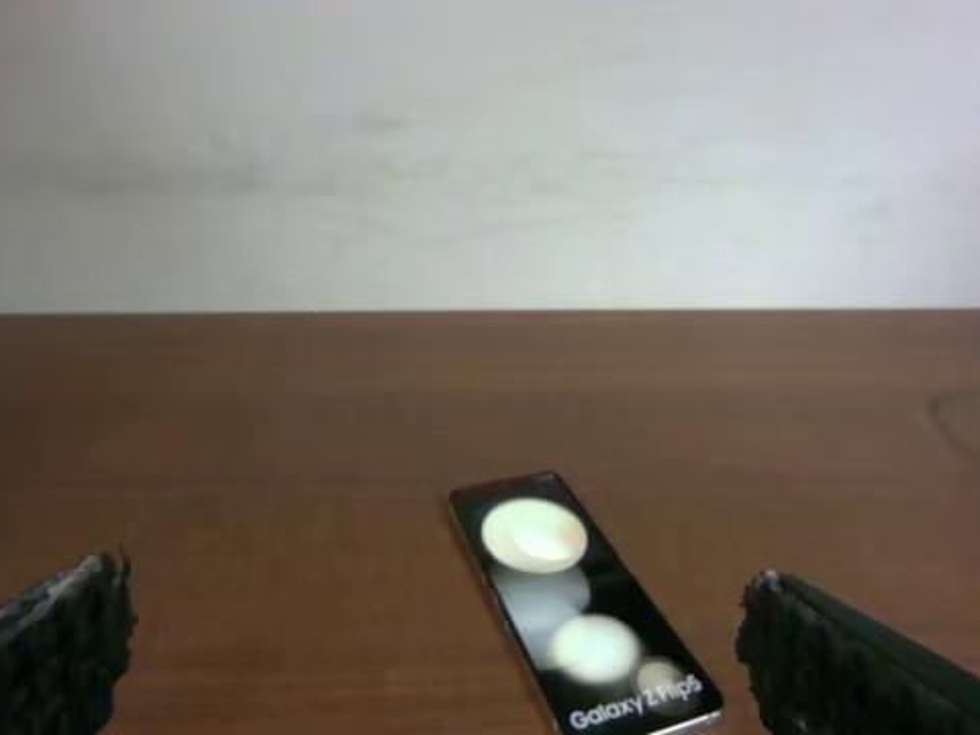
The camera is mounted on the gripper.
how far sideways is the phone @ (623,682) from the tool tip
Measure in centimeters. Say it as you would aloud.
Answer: Right: seven centimetres
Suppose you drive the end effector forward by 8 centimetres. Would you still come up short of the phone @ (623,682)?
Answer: Yes
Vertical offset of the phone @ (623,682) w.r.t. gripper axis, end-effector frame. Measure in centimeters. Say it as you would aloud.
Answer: Down: seventeen centimetres
